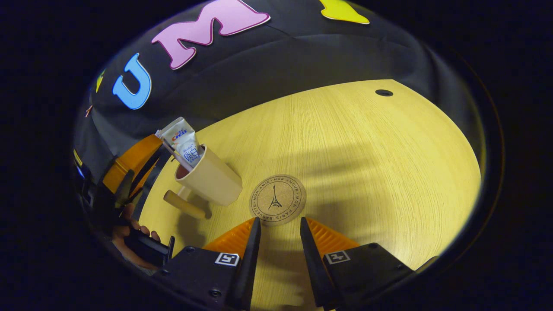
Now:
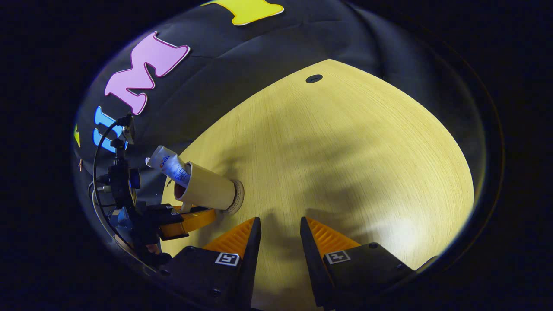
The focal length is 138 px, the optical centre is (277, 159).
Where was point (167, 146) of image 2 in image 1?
[188, 119]
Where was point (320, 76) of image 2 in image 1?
[390, 92]
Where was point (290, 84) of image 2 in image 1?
[358, 90]
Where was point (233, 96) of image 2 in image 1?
[290, 83]
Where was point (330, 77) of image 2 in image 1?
[400, 97]
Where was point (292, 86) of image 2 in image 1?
[361, 93]
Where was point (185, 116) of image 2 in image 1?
[225, 88]
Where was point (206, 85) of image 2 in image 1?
[267, 61]
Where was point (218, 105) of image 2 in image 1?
[269, 88]
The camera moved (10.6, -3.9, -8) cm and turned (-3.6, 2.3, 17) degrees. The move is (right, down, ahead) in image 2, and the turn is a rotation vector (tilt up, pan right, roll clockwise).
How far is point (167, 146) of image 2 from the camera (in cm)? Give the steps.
Match in image 1: (188, 119)
Lens distortion: too large to triangulate
Depth by eye ≈ 57.2 cm
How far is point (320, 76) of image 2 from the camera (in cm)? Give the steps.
Match in image 1: (390, 92)
Lens distortion: too large to triangulate
Depth by eye ≈ 32.8 cm
